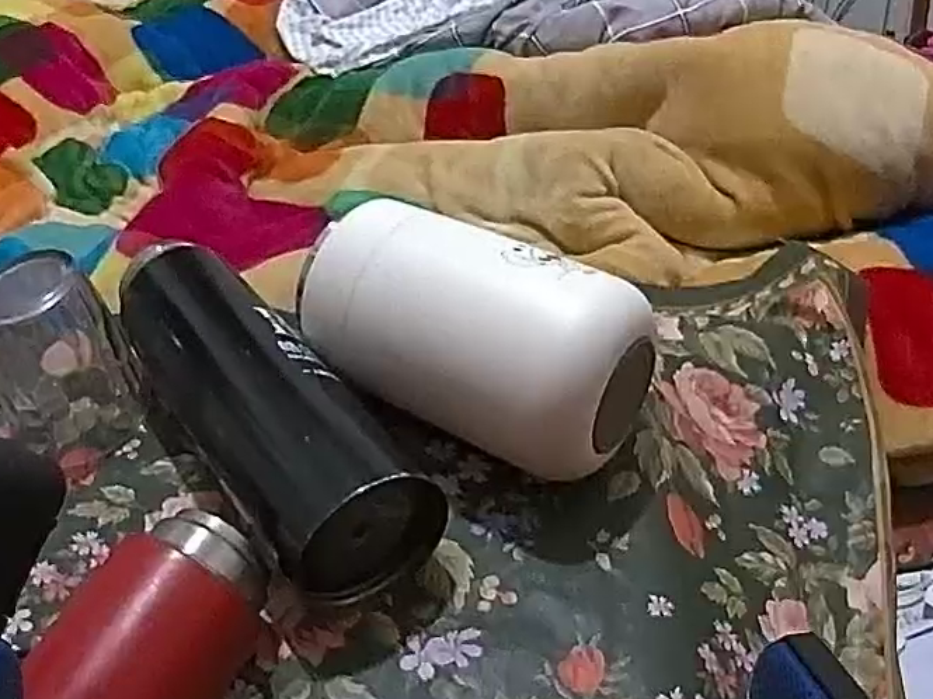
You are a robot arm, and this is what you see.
Looking at the black tumbler at <347, 521> and the patchwork quilt at <27, 121>, the camera sits closer to the black tumbler.
The z-distance from the camera to the white tumbler at <502, 343> is 313 millimeters.
Side to side, the width of the black tumbler at <347, 521> is about 59 millimeters.
